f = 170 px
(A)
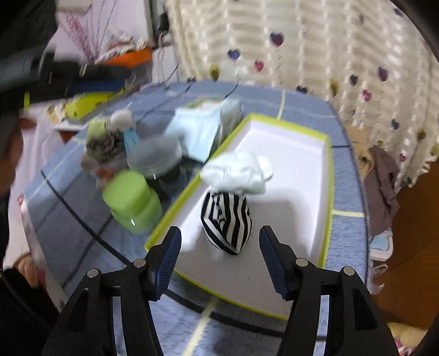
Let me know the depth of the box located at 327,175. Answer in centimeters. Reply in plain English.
The box located at 327,175 has a depth from the camera of 19.6cm.
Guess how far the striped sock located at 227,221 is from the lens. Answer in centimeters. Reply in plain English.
By my estimate, the striped sock located at 227,221 is 15.7cm from the camera.
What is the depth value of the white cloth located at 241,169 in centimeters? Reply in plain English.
In this image, the depth of the white cloth located at 241,169 is roughly 16.5cm.
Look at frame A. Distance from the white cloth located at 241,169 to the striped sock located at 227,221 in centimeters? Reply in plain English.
The 3D distance between the striped sock located at 227,221 and the white cloth located at 241,169 comes to 5.3cm.
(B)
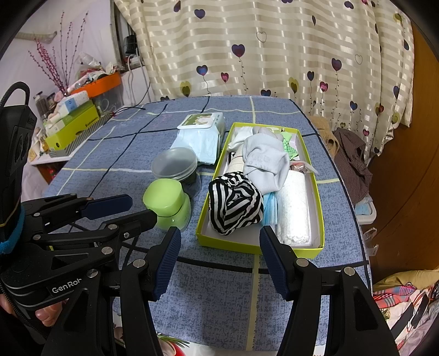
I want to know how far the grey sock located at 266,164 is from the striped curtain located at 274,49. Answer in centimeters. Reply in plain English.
The direct distance between the grey sock located at 266,164 and the striped curtain located at 274,49 works out to 63.4cm.
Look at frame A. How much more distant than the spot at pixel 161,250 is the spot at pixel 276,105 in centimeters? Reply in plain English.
The additional distance from the camera to the spot at pixel 276,105, beyond the spot at pixel 161,250, is 32.5cm.
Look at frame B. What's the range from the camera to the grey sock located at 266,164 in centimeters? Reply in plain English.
Looking through the camera, the grey sock located at 266,164 is about 19.5cm away.
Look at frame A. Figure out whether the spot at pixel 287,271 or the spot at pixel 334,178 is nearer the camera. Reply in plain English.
Comparing the spot at pixel 334,178 and the spot at pixel 287,271, the smaller distance from the camera belongs to the spot at pixel 287,271.
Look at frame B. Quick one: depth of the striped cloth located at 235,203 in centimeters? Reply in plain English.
The camera sees the striped cloth located at 235,203 at a depth of 19.6cm.
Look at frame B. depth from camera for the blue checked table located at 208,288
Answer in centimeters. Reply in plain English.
The blue checked table located at 208,288 is at a depth of 16.8cm.
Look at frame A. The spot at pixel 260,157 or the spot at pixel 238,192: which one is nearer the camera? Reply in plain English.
Comparing how far the spot at pixel 260,157 and the spot at pixel 238,192 are from the camera, the nearer is the spot at pixel 238,192.
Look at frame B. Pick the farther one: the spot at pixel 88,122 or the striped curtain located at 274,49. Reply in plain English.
Of the spot at pixel 88,122 and the striped curtain located at 274,49, the one farther from the camera is the spot at pixel 88,122.
